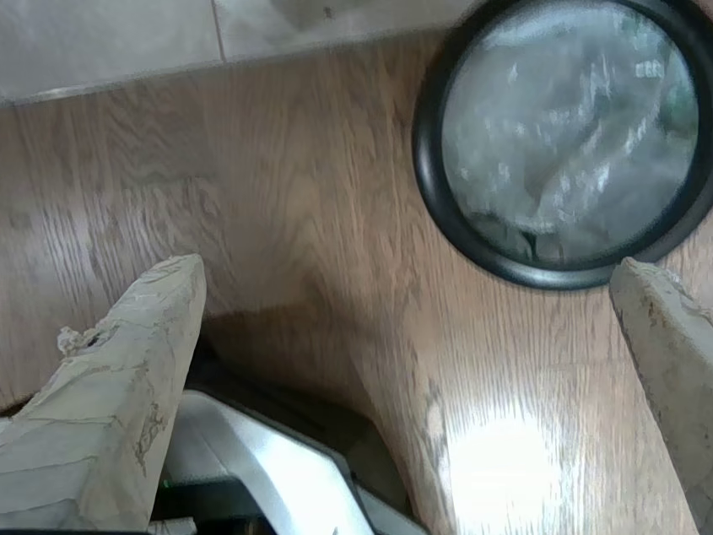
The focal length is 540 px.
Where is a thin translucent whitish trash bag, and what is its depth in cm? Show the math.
Location: (571, 104)
Opposite edges: (443, 141), (697, 121)
Apparent size = √((697 - 443)² + (141 - 121)²) = 255 px
True size ≈ 16.7 cm
Distance from the camera = focal length · true size / apparent size = 540 · 16.7 / 255 = 35.4 cm
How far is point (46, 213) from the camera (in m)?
0.752
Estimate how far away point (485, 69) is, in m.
0.363
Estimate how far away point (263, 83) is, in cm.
67.8
